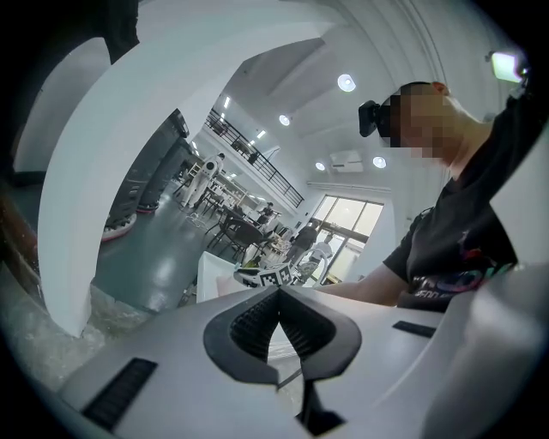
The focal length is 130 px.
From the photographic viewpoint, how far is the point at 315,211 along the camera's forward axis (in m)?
6.101

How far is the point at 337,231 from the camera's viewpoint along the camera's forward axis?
5.045m

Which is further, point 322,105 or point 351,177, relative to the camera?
point 351,177

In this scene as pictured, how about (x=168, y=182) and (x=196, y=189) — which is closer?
(x=168, y=182)

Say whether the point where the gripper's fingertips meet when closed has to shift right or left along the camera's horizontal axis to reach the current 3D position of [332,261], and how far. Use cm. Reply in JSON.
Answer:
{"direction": "right", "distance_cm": 212.5}

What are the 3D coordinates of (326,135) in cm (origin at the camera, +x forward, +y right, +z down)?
(404.9, 180.8, -306.9)

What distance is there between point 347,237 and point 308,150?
4.035 metres

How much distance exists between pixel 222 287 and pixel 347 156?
5.435 meters

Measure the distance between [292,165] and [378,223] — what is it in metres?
4.512

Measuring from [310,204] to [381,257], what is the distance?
395.0 centimetres

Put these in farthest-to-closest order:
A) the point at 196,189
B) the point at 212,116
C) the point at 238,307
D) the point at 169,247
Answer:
the point at 212,116 > the point at 196,189 > the point at 169,247 > the point at 238,307

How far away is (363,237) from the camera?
165.10 inches

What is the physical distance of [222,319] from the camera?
0.182 ft

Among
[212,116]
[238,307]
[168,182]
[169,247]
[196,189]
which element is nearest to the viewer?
[238,307]

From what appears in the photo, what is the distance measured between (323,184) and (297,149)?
6.902 ft

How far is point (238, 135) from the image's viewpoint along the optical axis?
4.945 meters

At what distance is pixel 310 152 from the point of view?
528.1cm

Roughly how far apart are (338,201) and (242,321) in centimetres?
636.3

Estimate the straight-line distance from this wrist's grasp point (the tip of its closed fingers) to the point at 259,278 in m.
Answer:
0.274

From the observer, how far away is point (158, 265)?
3.085 feet

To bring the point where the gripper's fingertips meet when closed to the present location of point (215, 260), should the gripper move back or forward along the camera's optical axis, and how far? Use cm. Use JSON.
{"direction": "forward", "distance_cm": 44.2}

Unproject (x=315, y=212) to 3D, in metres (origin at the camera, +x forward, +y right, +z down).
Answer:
(6.121, 1.876, -0.397)

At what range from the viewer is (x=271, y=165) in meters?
5.633

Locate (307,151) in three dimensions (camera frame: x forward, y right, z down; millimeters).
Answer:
(5361, 1399, -3118)

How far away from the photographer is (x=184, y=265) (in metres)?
1.197

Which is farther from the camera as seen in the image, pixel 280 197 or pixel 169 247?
pixel 280 197

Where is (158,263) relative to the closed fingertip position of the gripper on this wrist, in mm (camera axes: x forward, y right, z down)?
(844, -1138, 362)
